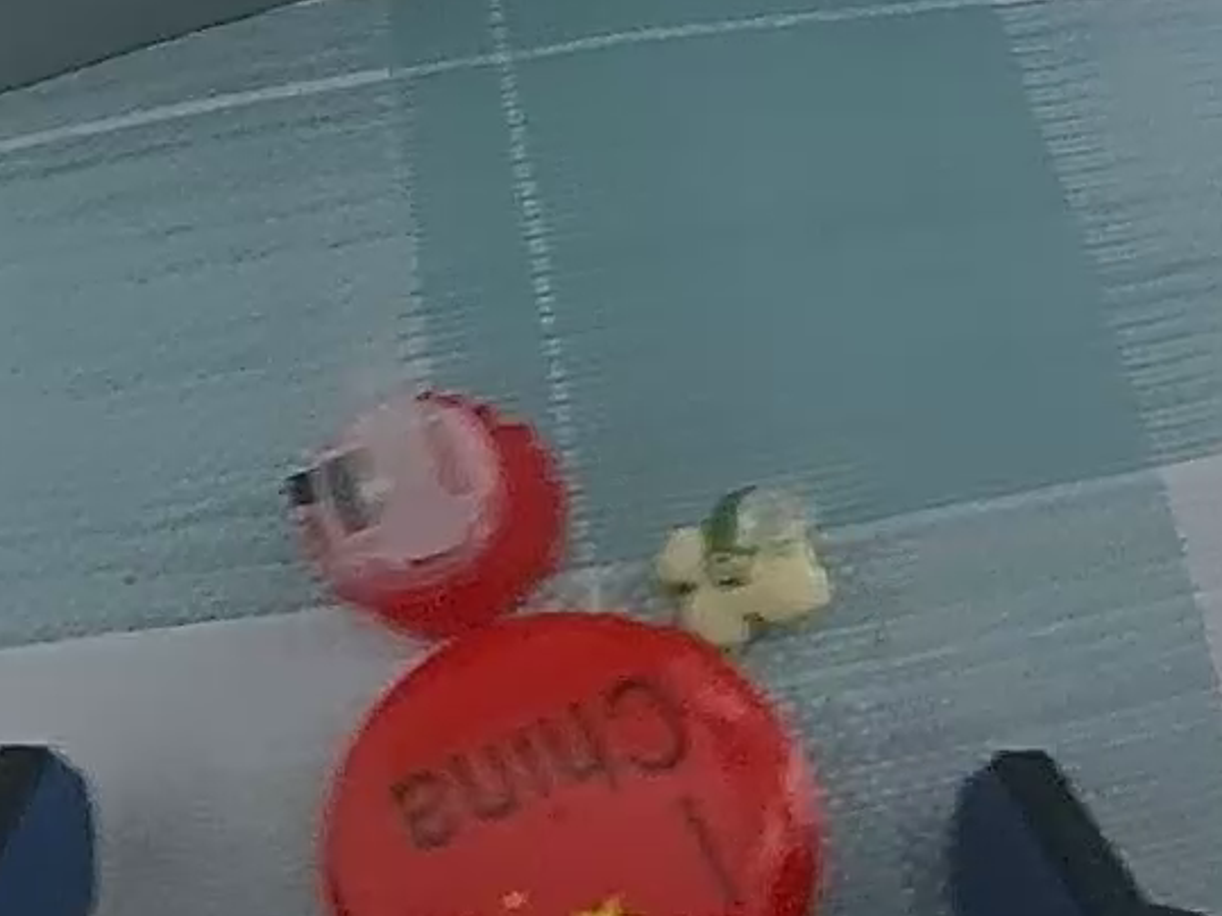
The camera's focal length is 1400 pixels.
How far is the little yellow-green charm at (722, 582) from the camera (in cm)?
12.9
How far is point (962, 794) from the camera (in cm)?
12.0
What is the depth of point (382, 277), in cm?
14.3
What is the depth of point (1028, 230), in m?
0.141
